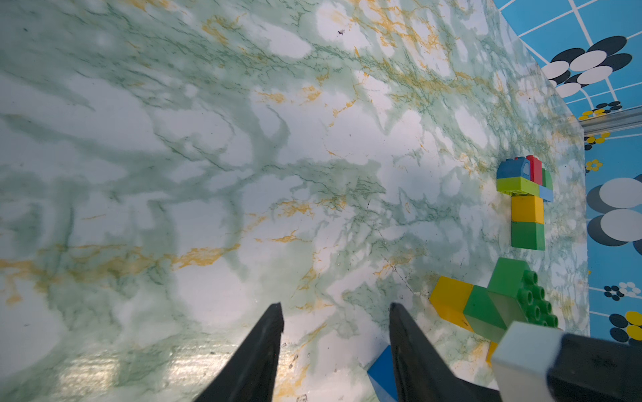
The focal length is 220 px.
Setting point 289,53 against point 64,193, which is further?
point 289,53

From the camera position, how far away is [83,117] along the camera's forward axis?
123 mm

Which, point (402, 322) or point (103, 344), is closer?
point (402, 322)

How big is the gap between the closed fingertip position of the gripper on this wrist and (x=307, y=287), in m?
0.091

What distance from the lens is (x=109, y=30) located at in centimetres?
13.1

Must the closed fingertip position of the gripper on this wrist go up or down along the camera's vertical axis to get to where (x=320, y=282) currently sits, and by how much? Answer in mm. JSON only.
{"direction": "down", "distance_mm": 22}

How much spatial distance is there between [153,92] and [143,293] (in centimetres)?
11.3

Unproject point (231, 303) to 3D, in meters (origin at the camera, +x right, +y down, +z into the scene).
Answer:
(-0.068, 0.073, 0.152)

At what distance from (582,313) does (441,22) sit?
67.9cm

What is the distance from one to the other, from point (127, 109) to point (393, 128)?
0.220m

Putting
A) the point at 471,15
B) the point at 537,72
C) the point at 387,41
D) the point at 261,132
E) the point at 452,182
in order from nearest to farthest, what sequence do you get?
the point at 261,132 → the point at 387,41 → the point at 452,182 → the point at 471,15 → the point at 537,72

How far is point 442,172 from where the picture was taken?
28.3cm

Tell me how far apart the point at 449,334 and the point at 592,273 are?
0.634 meters

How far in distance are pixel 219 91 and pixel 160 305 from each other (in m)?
0.133

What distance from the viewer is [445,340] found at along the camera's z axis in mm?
262

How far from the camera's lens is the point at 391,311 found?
3.63 inches

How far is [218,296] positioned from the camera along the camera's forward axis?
149mm

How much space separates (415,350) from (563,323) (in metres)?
0.618

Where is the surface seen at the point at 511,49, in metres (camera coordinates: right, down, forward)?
(0.339, -0.246, 0.422)

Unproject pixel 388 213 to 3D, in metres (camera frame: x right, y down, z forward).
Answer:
(0.059, 0.024, 0.231)

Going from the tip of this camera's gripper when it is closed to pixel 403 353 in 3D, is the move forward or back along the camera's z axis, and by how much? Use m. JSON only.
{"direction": "back", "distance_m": 0.017}

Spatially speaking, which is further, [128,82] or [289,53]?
[289,53]

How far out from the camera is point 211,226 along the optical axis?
150mm

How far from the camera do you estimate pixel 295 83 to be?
0.618 feet

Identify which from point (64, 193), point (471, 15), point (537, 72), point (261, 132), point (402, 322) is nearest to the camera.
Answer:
point (402, 322)

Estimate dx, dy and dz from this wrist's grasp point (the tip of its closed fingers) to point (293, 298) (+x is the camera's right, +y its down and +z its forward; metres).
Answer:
(-0.029, 0.029, 0.079)

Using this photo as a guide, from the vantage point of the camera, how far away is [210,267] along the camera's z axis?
0.485ft
